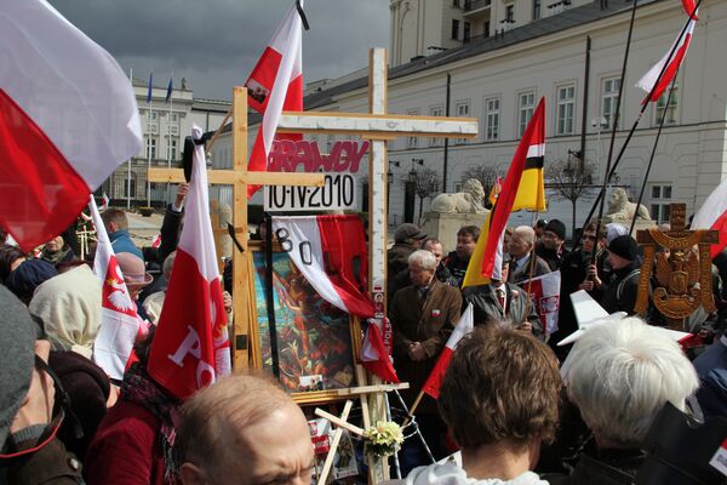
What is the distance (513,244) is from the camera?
6617 millimetres

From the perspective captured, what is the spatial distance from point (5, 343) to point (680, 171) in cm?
2982

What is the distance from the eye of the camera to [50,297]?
125 inches

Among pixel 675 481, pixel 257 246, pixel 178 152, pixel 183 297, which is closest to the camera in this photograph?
pixel 675 481

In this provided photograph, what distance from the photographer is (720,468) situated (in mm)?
1343

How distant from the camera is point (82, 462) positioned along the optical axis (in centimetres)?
228

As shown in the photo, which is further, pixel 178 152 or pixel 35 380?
pixel 178 152

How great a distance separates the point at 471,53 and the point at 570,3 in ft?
26.3

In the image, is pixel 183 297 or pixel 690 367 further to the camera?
pixel 183 297

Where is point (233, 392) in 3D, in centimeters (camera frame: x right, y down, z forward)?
(-30, 34, 156)

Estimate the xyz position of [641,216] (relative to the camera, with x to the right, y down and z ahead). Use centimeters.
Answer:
(756, -71, 1852)

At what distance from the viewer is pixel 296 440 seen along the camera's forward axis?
1.50 metres

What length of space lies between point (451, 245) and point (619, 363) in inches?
573

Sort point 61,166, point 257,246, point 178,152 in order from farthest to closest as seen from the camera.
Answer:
point 178,152 > point 257,246 > point 61,166

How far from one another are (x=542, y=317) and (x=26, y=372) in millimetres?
4788

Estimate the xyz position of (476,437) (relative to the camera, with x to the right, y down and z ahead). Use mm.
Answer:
(300, 515, 1802)

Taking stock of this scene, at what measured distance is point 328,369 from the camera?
4223 millimetres

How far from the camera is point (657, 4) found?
27594 mm

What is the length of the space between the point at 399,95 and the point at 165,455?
4470 centimetres

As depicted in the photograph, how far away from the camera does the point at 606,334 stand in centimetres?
204

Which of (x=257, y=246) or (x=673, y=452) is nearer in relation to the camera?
(x=673, y=452)

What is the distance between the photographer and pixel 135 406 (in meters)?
2.38

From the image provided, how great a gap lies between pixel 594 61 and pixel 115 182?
2143 inches
